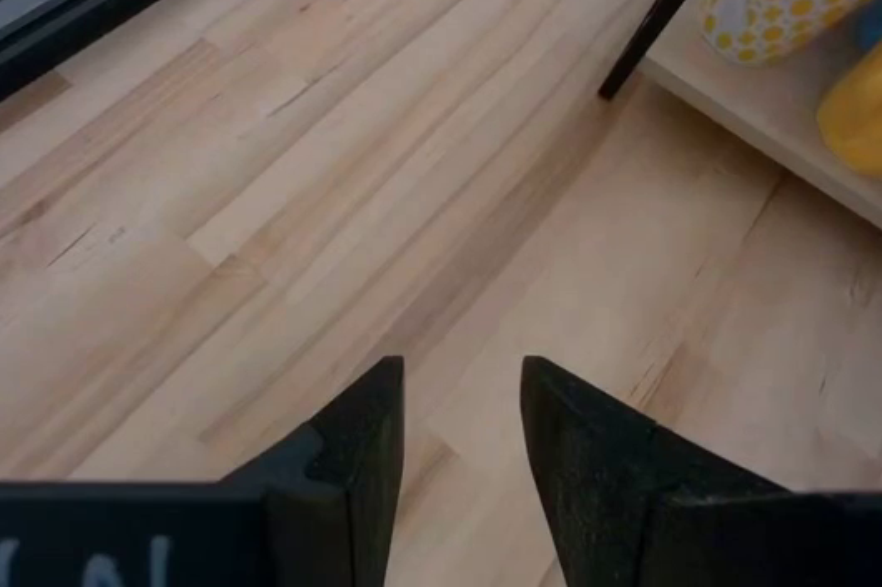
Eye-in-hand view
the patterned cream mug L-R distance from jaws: 187 millimetres to the right.
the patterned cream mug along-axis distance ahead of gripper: 252 millimetres.
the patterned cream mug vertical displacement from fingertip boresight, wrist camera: 99 millimetres up.
